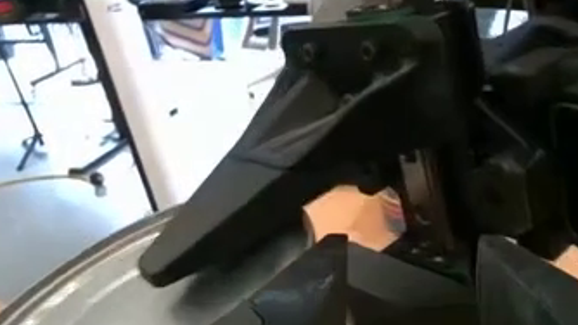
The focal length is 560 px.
Prompt: Work out whether the point at column 85, row 28 or the point at column 232, row 289 is the more distant one.
A: the point at column 85, row 28
B: the point at column 232, row 289
Response: A

Prompt: Checking: how far is the point at column 170, row 173 from my camera right now?
A: 3.75 m
B: 2.13 m
C: 1.21 m
D: 6.59 m
Response: B

Prompt: distance from the point at column 73, row 152 to the point at column 355, row 89?
A: 3.13 m
B: 2.17 m
Response: A

Prompt: So how far away from us is the point at column 73, row 152 in this picture?
A: 9.03 m
B: 5.27 m
C: 3.07 m
D: 15.49 m
Response: C

Prompt: How far away does the point at column 116, row 189 sit from the point where this was shot?
A: 2.62 m
B: 5.69 m
Response: A

